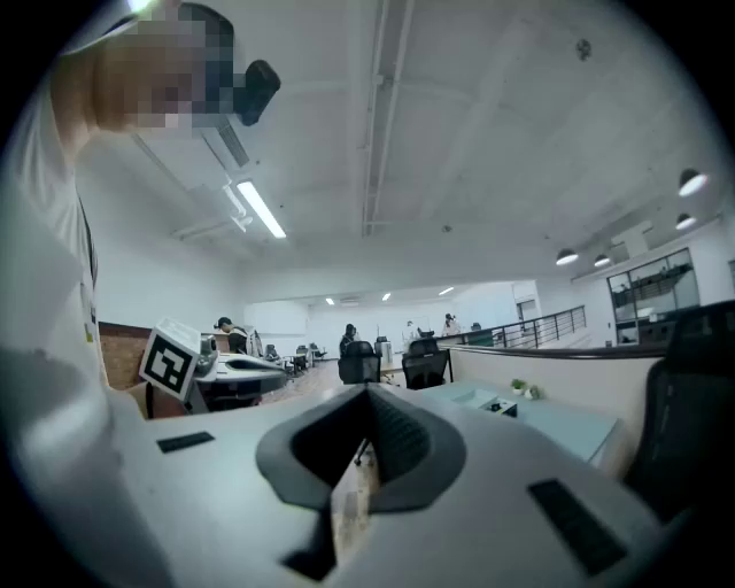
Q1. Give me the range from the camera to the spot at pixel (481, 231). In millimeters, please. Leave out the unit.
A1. 3644

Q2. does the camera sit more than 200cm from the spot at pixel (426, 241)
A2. yep

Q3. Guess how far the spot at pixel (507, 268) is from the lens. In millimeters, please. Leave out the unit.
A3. 3670

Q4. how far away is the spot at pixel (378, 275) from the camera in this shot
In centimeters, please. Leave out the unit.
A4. 362.1

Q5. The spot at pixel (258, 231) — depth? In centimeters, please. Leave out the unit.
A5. 287.1

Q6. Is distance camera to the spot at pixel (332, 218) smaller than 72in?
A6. nope

